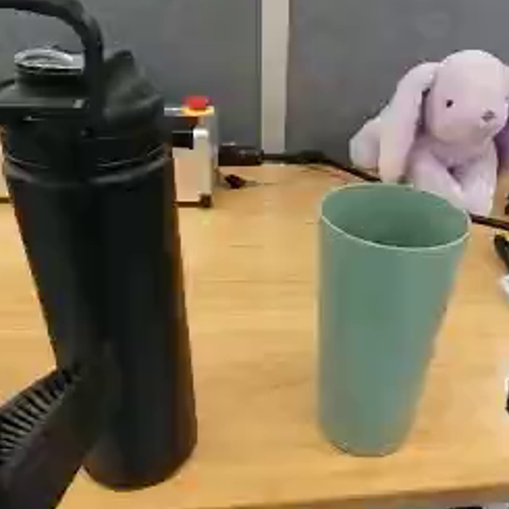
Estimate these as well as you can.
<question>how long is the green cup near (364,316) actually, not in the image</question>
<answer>The maximum extent of the green cup near (364,316) is roughly 177 mm.</answer>
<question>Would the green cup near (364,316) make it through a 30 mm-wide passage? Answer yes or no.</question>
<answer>No</answer>
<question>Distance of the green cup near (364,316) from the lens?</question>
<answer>Along the camera's viewing axis, the green cup near (364,316) is 276 mm out.</answer>
